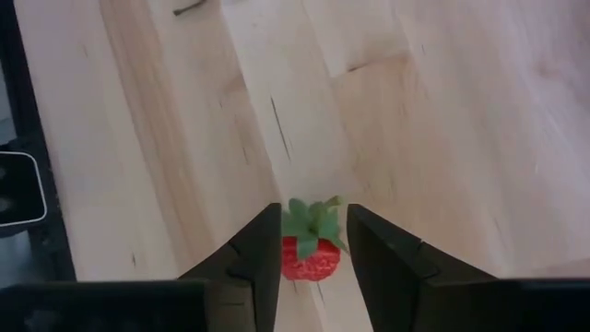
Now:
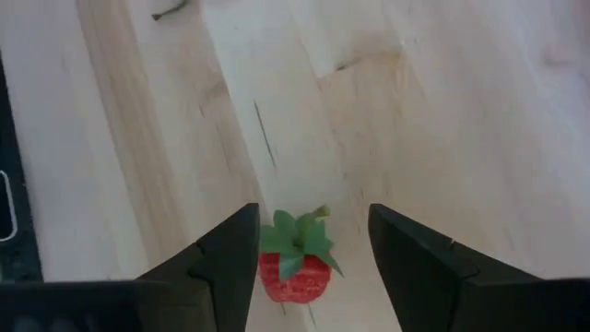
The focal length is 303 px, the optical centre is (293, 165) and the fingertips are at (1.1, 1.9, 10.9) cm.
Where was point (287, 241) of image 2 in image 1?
[302, 226]
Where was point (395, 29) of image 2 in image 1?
[405, 35]
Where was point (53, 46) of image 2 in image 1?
[76, 39]
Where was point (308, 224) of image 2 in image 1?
[321, 212]
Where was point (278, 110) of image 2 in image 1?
[293, 105]
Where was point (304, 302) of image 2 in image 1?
[316, 279]
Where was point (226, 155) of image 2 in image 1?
[243, 145]
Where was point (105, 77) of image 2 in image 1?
[127, 69]
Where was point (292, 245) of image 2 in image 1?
[307, 230]
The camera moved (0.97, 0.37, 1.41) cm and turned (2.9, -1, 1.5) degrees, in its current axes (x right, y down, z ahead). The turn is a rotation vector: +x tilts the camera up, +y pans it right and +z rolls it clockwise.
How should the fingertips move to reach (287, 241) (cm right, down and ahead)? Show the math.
Same point in image 1: (302, 226)
Lens distortion: small
Corrected for the turn = (302, 226) rotated by (-2.9, 1, -1.5) degrees = (309, 242)
Shift in x = 309 - 287 = 22 px
Pixels from centre = 309 - 293 = 16 px
Depth = (focal length × move right - pixels from centre × move ahead) / shift = (303 × 0.97 - 16 × 1.41) / 22 = (293.91 - 22.56) / 22 = 271.35 / 22 = 12.3 cm
Right of the camera = (x - centre x) × depth / focal length = (287 - 293) × 12.3 / 303 = -0.2 cm
Down from the camera = (y - centre y) × depth / focal length = (241 - 165) × 12.3 / 303 = 3.1 cm
From the fingertips = (right, down, depth) - fingertips = (-0.2, 3.1, 12.3) - (1.1, 1.9, 10.9) = (-1.3, 1.2, 1.4) cm
Is that point where the fingertips would close? maybe
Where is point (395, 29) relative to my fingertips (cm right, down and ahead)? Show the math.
Same point in image 1: (405, 35)
Lens distortion: small
Corrected for the turn = (405, 35) rotated by (-2.9, 1, -1.5) degrees = (405, 49)
Shift in y = 49 - 29 = 20 px
Pixels from centre = 49 - 165 = -116 px
Depth = (focal length × move down - pixels from centre × move ahead) / shift = (303 × 0.37 - (-116) × 1.41) / 20 = (112.11 - (-163.56)) / 20 = 275.67 / 20 = 13.8 cm
Right of the camera = (x - centre x) × depth / focal length = (395 - 293) × 13.8 / 303 = 4.6 cm
Down from the camera = (y - centre y) × depth / focal length = (29 - 165) × 13.8 / 303 = -6.2 cm
From the fingertips = (right, down, depth) - fingertips = (4.6, -6.2, 13.8) - (1.1, 1.9, 10.9) = (3.5, -8.1, 2.9) cm
Is that point where the fingertips would close? no
